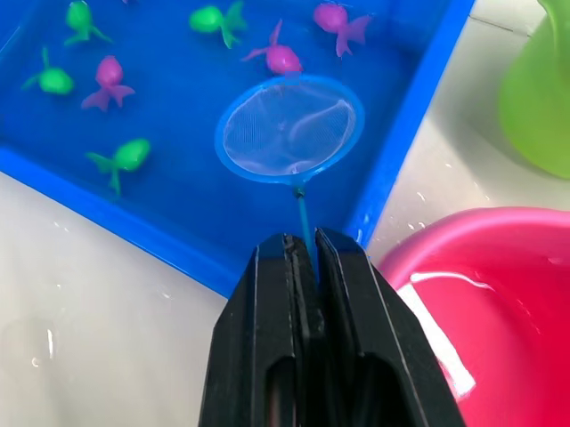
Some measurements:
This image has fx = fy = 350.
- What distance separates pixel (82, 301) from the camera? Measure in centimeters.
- 21.9cm or so.
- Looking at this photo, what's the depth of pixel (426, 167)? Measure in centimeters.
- 21.5cm or so.
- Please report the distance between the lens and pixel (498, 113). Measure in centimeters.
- 21.9cm, roughly.
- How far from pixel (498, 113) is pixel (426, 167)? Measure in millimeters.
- About 59mm apart.
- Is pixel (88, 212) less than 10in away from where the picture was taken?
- yep
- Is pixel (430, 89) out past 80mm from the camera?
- yep
